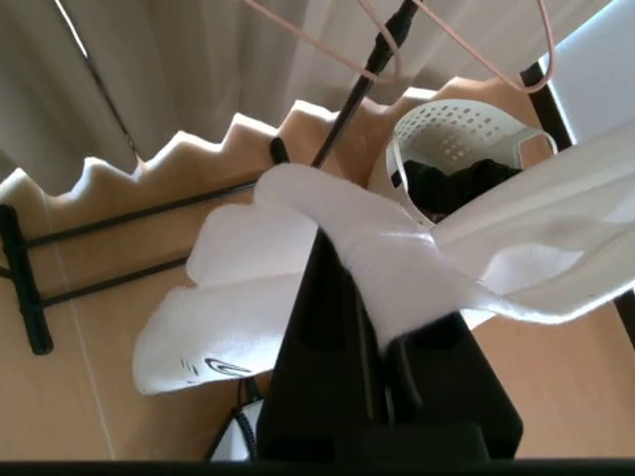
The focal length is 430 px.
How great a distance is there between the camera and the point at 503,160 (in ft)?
4.01

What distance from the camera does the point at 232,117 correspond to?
4.065ft

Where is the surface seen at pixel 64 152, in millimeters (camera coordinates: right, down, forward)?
(-621, -210, 1068)

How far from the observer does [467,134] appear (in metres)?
1.28

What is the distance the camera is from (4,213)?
1144 mm

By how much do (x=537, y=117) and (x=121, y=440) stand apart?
1.75 metres

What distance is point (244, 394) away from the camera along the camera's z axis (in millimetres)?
1015

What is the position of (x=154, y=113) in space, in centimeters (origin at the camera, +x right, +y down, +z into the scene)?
(-39.3, -30.1, 104.4)

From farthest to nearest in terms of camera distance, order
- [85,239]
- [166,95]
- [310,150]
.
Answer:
[310,150] > [85,239] > [166,95]

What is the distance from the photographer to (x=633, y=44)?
1.23 m

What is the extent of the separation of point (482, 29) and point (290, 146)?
0.64 m

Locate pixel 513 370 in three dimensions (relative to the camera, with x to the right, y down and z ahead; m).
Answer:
(0.632, 0.428, 1.365)

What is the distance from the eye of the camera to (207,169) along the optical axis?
1301 millimetres

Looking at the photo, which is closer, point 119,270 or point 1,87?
point 1,87

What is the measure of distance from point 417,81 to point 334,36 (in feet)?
1.43

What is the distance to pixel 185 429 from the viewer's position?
1.14m

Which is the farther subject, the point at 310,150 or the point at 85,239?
the point at 310,150

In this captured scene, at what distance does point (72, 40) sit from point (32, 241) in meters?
0.67

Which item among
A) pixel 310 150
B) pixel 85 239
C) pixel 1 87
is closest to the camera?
pixel 1 87

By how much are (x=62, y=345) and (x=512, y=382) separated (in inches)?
51.85

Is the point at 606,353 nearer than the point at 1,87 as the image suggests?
No

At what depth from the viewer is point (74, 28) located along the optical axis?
0.67 m

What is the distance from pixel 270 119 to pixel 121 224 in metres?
0.52
